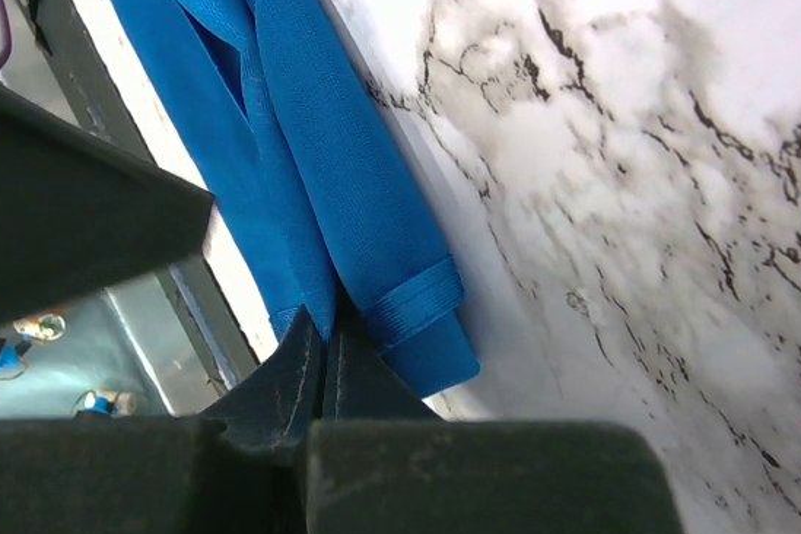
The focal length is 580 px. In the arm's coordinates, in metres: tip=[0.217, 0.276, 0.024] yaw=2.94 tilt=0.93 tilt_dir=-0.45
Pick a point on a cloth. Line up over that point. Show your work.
Cloth: at (285, 136)
Where the gripper would land: (369, 297)
Error right in the picture ≈ -0.007 m
Error up in the picture ≈ 0.051 m
Picture right, in the arm's axes = (cos(yaw), sin(yaw)) = (cos(2.94), sin(2.94)) = (-0.980, 0.200)
Picture up, in the arm's axes = (-sin(yaw), cos(yaw)) = (-0.200, -0.980)
Move = error right × picture right + error up × picture up = -0.007 × (-0.980, 0.200) + 0.051 × (-0.200, -0.980) = (-0.003, -0.051) m
Goal = tip + move = (0.217, 0.276) + (-0.003, -0.051) = (0.214, 0.225) m
Length of the move = √((-0.003)² + (-0.051)²) = 0.051 m
Lined up to begin with (within 0.02 m)? 0.051 ≥ 0.02, so no
